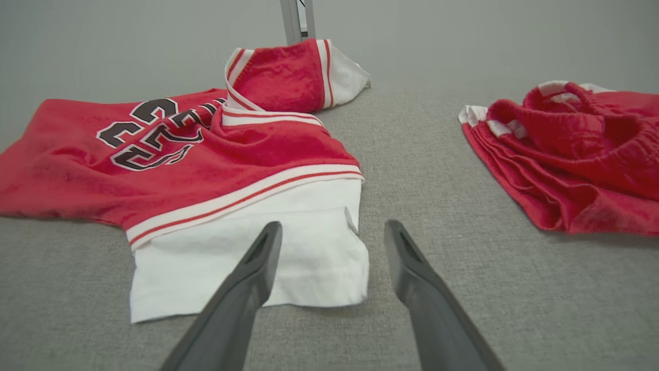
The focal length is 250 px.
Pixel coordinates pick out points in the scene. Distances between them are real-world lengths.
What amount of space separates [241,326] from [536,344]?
13.1 cm

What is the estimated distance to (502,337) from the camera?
4.54 inches

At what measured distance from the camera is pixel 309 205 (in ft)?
0.53

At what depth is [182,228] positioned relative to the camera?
15.8cm

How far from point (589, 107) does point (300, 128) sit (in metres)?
0.20

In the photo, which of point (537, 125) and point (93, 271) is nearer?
point (93, 271)

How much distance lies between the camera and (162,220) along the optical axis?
0.16 m

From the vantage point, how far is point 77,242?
0.551ft

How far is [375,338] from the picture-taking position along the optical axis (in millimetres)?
119

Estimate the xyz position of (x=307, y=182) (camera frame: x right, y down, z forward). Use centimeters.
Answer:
(-1.5, -1.6, 17.1)

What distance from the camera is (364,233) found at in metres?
0.16

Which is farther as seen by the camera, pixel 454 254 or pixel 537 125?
pixel 537 125

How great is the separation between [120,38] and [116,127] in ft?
1.73

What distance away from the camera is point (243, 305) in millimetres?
70

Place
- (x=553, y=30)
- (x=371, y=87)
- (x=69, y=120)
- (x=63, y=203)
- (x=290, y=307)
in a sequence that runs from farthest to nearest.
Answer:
(x=553, y=30) > (x=371, y=87) > (x=69, y=120) > (x=63, y=203) > (x=290, y=307)

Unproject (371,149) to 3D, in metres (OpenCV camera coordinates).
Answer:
(0.037, -0.050, 0.220)

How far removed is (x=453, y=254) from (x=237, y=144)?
6.83 inches

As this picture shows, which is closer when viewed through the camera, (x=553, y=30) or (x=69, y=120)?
(x=69, y=120)

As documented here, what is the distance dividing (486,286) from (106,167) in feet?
0.92

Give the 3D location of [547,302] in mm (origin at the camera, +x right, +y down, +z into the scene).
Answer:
(111, 49, 124)

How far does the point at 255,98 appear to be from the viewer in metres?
0.25

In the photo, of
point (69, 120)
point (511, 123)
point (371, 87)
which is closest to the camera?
point (511, 123)
